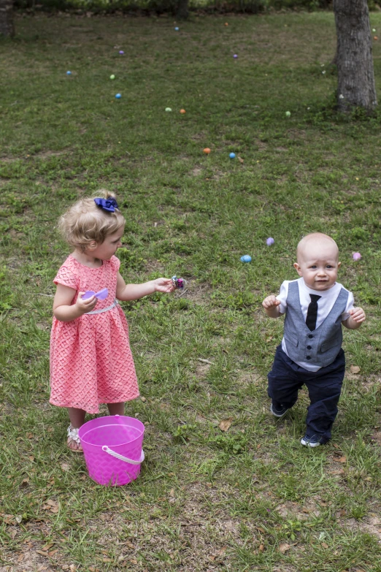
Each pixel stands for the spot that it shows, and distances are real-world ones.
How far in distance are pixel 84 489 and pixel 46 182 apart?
3.91 meters

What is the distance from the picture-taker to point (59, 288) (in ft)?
8.65

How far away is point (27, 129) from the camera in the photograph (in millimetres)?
7238

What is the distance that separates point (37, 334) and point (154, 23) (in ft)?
42.3

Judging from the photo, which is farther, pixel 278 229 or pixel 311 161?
pixel 311 161

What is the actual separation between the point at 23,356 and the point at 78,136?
412 centimetres

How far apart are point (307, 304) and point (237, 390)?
2.60ft

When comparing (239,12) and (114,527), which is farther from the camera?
(239,12)

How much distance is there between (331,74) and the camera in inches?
412

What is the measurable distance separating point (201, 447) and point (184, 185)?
11.1 feet

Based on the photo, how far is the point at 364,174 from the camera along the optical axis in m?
6.15

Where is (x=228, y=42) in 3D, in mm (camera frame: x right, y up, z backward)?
(829, 5358, -13094)

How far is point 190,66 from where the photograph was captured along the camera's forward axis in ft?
36.0

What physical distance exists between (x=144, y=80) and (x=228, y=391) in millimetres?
7723

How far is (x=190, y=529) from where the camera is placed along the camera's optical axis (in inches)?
96.4

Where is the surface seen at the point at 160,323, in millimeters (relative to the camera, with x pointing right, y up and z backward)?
(-196, -241, -3852)

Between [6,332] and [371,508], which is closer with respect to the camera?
[371,508]

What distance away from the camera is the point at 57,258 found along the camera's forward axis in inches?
181

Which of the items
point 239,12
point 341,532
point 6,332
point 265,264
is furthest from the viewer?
point 239,12

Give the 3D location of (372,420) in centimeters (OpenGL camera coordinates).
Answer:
(94, -69, -305)

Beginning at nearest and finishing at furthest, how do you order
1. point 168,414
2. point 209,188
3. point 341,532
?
point 341,532 → point 168,414 → point 209,188

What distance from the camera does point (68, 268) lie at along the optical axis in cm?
264

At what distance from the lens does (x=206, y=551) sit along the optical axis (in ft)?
7.72
